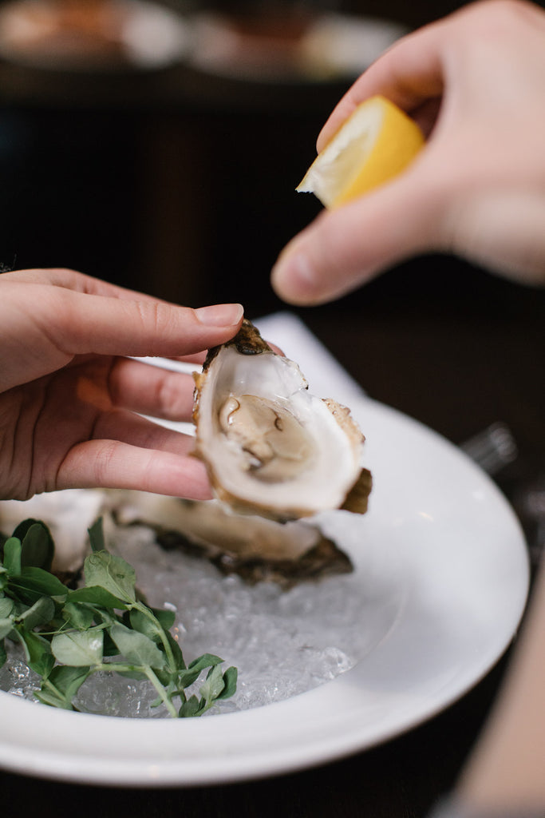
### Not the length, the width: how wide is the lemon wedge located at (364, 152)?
around 26mm

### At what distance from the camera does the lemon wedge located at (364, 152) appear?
around 396mm

